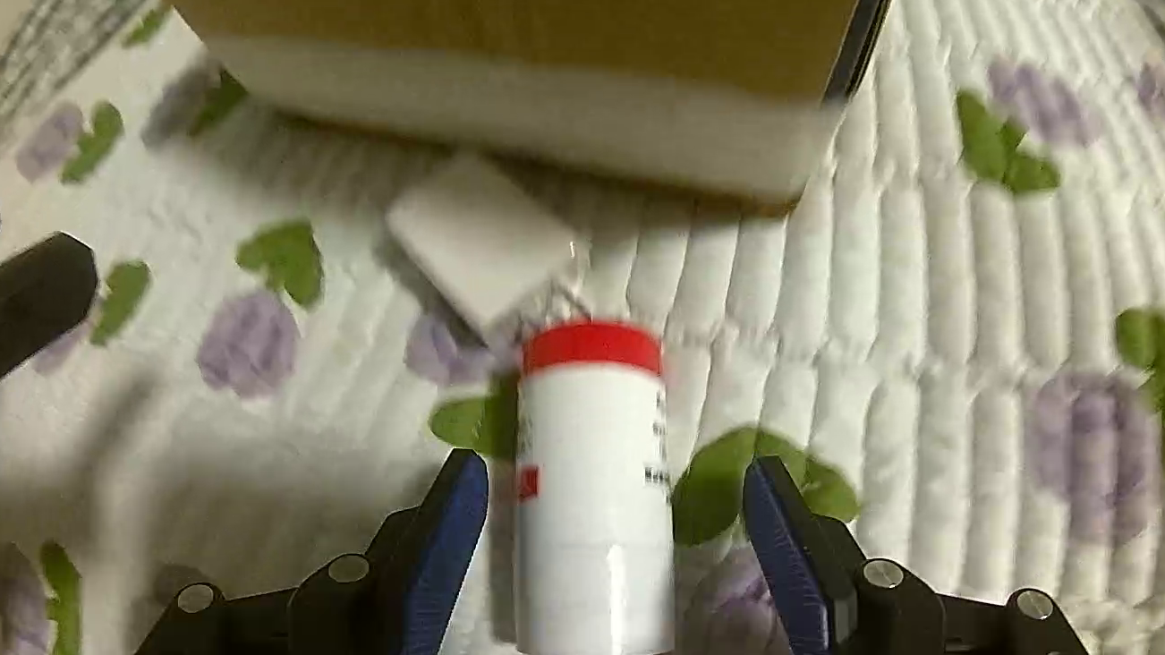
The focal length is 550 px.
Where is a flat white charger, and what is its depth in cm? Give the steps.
Position in the image: (484, 239)
Endpoints: (432, 283), (531, 195)
Apparent size = √((531 − 432)² + (283 − 195)²) = 132 px
True size ≈ 3.9 cm
Depth = focal length × true size / apparent size = 550 × 3.9 / 132 = 16.2 cm
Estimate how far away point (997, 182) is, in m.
0.140
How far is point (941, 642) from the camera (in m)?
0.057
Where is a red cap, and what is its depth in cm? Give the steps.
Position in the image: (592, 345)
Endpoints: (523, 348), (660, 349)
Apparent size = √((660 − 523)² + (349 − 348)²) = 137 px
True size ≈ 3.3 cm
Depth = focal length × true size / apparent size = 550 × 3.3 / 137 = 13.2 cm
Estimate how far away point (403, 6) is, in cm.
10.5
